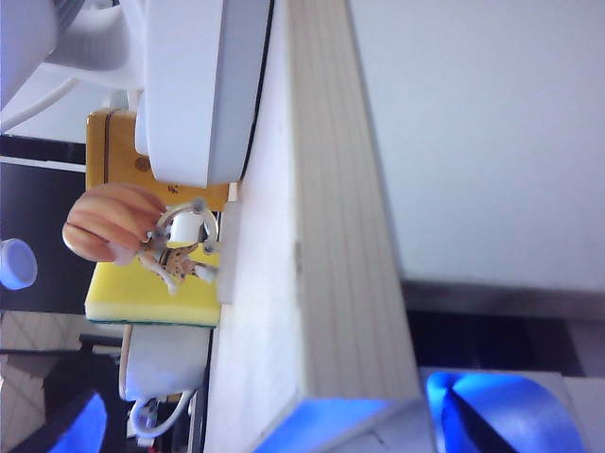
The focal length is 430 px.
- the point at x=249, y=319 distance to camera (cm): 14.9
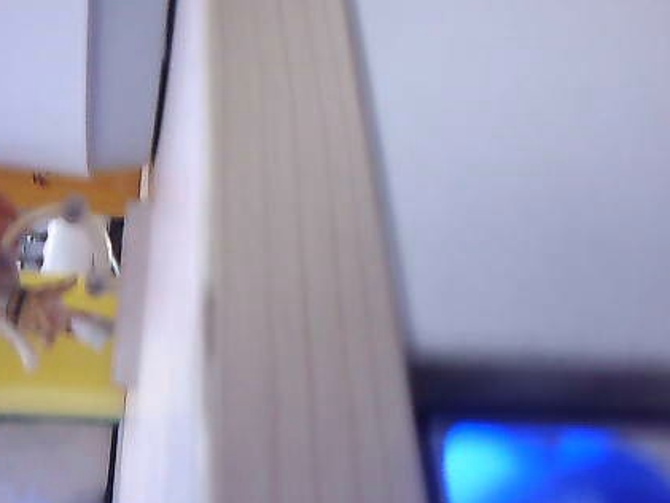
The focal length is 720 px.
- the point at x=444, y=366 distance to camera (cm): 8.8
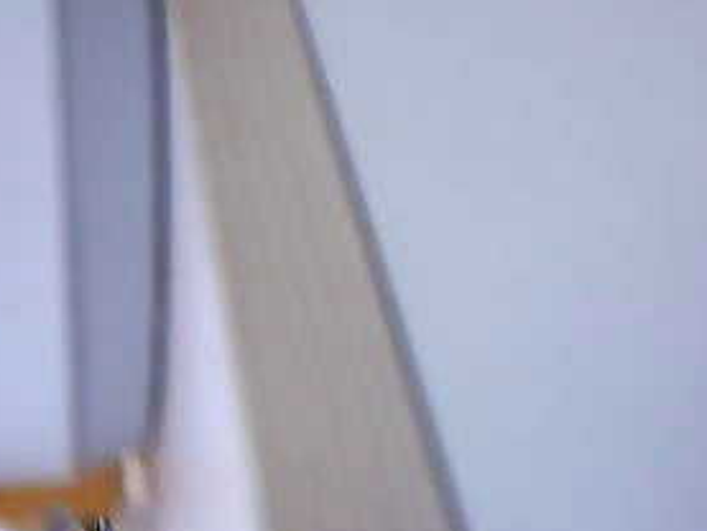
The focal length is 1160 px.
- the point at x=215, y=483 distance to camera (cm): 18.1
